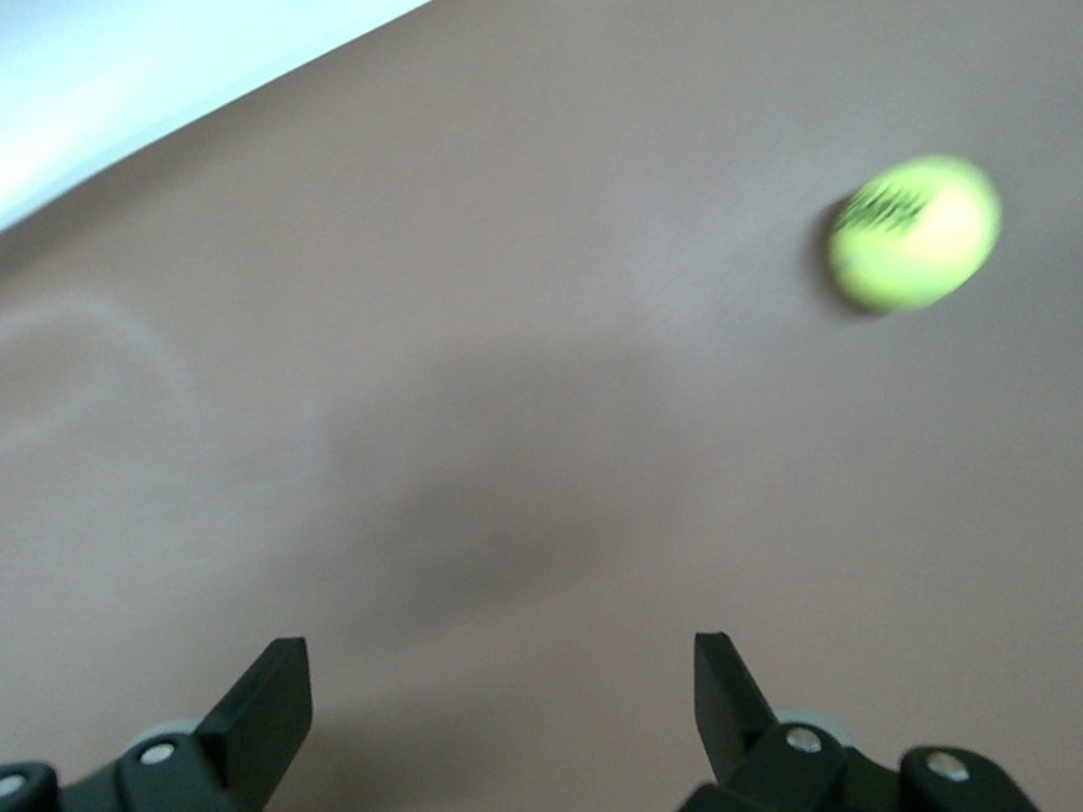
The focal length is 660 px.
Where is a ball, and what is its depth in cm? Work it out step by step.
Pixel: (912, 232)
Opposite edges: (883, 173), (945, 297)
Size in pixels = √((945 − 883)² + (297 − 173)²) = 139 px
Actual size ≈ 6.8 cm
Depth = focal length × actual size / size in pixels = 660 × 6.8 / 139 = 32.3 cm
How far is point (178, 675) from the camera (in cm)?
42.8
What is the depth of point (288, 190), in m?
0.383
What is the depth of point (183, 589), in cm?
42.0
